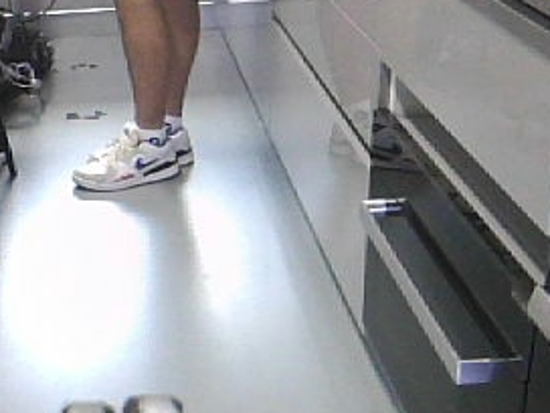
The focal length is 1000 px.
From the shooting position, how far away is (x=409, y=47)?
133.6cm

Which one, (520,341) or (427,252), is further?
(427,252)

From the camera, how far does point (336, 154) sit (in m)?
1.880

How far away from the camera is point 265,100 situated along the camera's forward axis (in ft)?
9.147

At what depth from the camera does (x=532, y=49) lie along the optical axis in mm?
939

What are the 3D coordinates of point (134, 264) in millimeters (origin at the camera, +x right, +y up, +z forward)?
(-304, -127, 2160)

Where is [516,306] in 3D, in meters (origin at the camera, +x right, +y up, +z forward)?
(0.238, -0.101, 1.057)

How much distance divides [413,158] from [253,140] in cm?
148.4

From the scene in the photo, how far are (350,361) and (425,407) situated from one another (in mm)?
399

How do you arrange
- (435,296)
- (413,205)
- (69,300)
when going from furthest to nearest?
(69,300) → (413,205) → (435,296)

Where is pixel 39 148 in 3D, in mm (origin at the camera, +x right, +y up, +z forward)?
(-672, 167, 2809)

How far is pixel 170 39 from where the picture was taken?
8.032ft

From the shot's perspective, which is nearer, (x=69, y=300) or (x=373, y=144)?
(x=373, y=144)

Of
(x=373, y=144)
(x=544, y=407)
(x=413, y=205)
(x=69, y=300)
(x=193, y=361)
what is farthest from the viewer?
(x=69, y=300)

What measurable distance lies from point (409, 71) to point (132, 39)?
1.230 meters

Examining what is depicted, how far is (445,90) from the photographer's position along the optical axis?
3.951ft

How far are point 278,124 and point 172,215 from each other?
0.401m

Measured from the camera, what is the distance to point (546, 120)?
931 millimetres

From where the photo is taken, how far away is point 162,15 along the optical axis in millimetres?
2405

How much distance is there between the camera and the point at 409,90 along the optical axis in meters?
1.360

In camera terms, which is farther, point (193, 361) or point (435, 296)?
point (193, 361)

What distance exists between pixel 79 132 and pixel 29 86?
0.287 m

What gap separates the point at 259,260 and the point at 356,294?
40.5 centimetres
